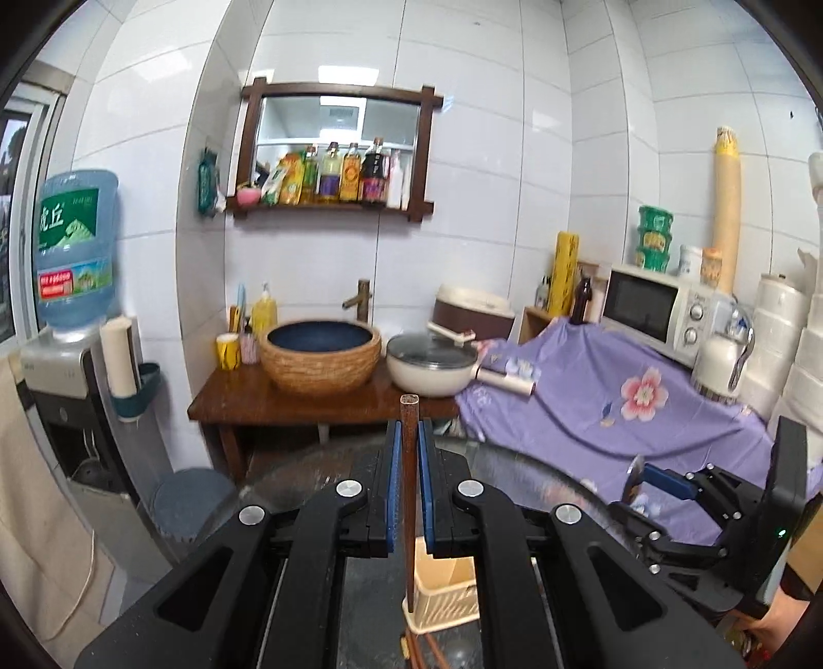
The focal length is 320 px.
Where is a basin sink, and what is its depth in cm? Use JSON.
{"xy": [320, 354], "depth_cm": 80.4}
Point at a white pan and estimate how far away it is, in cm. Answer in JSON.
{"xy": [430, 362], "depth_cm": 88.3}
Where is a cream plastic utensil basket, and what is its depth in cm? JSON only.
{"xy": [444, 592], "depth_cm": 23.7}
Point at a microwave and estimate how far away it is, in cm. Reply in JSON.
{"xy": [664, 308], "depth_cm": 75.6}
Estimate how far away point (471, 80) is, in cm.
97.3
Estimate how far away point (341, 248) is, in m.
1.123
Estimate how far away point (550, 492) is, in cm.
56.5
